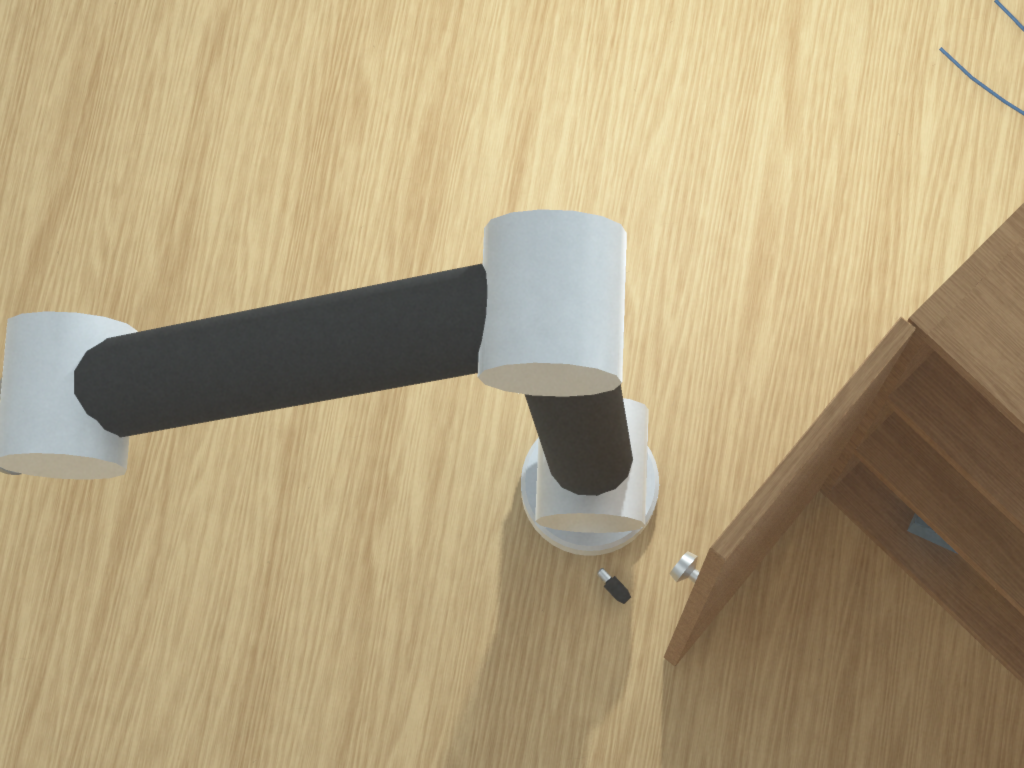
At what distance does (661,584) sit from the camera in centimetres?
236.4

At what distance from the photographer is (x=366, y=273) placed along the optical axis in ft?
7.994

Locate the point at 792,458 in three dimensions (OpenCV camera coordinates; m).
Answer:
(0.198, 0.053, 1.757)

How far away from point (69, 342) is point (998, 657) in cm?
96.5

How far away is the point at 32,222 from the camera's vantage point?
2.451 m

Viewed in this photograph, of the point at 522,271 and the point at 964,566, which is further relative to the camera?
the point at 964,566

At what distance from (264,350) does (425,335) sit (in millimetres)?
127

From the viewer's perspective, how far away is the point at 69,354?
1.851 metres

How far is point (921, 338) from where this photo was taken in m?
1.794

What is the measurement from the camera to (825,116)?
247.1 cm

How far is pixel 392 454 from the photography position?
2.395 meters

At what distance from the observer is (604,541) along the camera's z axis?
2339 millimetres

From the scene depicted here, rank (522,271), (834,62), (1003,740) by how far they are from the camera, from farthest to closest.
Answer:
(834,62) → (1003,740) → (522,271)

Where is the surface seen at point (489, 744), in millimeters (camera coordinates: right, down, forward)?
(-21, 337, 2330)

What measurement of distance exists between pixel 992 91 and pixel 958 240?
0.158 metres

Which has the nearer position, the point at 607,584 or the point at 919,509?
the point at 919,509

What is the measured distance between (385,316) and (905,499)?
618 mm
